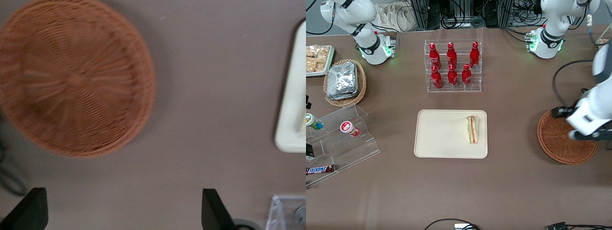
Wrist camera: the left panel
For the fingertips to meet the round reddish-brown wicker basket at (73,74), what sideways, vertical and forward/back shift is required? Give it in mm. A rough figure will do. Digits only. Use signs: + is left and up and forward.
124, 59, 350
